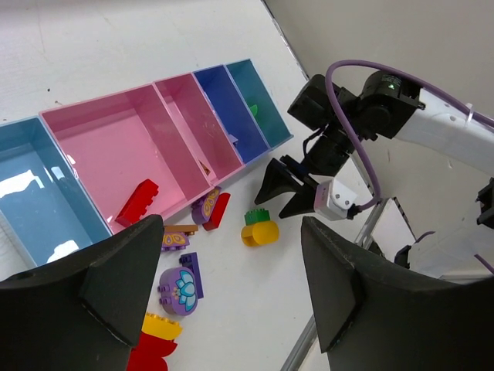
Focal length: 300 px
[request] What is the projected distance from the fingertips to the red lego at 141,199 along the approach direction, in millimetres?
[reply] 160 millimeters
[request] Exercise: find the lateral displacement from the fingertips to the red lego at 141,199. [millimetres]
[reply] Left: 127 millimeters
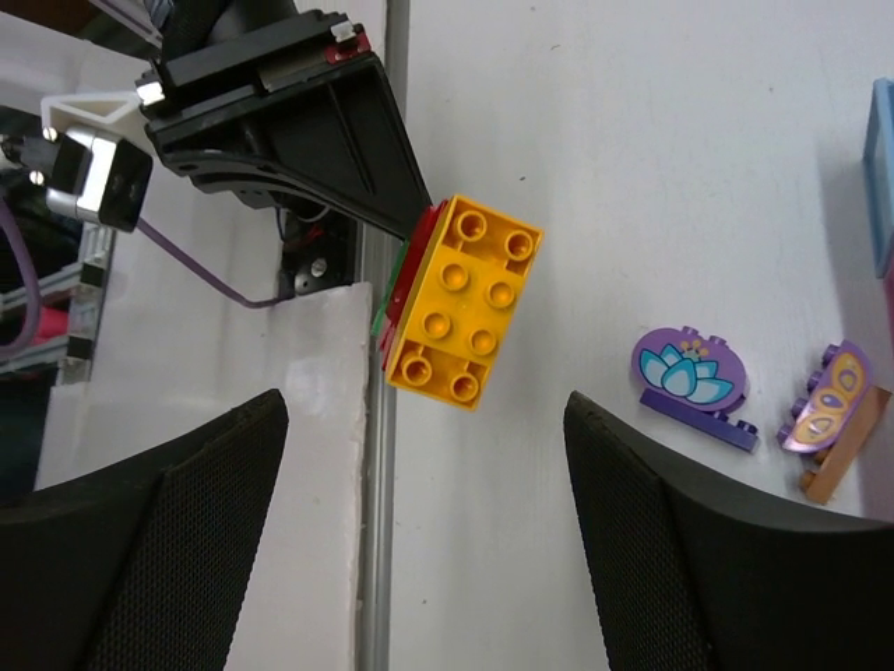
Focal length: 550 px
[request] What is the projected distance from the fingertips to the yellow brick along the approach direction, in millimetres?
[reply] 37 millimeters
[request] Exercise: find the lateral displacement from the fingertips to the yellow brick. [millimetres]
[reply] Right: 11 millimeters
